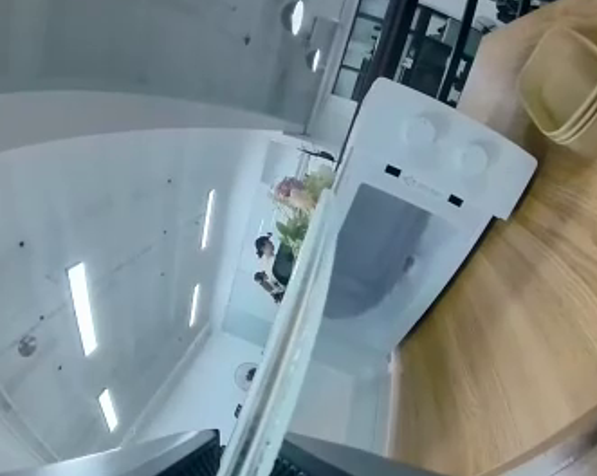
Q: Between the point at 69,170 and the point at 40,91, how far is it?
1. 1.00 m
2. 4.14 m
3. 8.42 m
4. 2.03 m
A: 4
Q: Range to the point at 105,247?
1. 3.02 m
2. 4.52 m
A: 1
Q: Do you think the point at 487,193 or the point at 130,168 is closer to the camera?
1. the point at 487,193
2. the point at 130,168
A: 1
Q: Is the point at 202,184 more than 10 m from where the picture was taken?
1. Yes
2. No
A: 2
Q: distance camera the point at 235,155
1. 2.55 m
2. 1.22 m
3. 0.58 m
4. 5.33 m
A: 4
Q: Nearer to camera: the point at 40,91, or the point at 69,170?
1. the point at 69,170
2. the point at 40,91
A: 2
